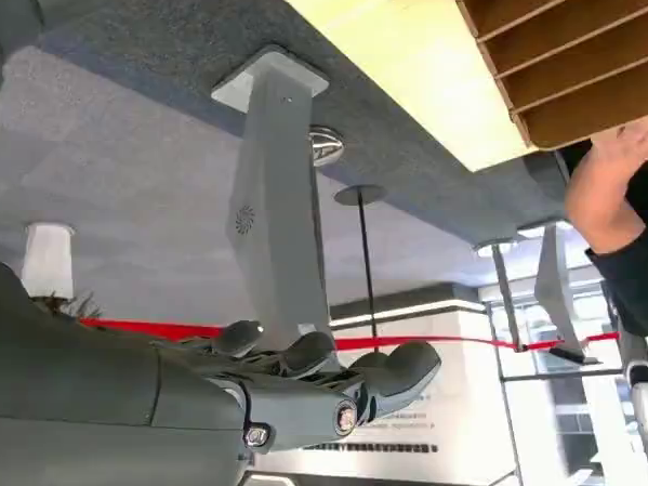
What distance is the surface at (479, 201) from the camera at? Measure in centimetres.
It's roughly 288.5 cm from the lens.
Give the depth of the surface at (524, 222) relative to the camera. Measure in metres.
Around 3.331 m.
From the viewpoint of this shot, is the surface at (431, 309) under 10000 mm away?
Yes
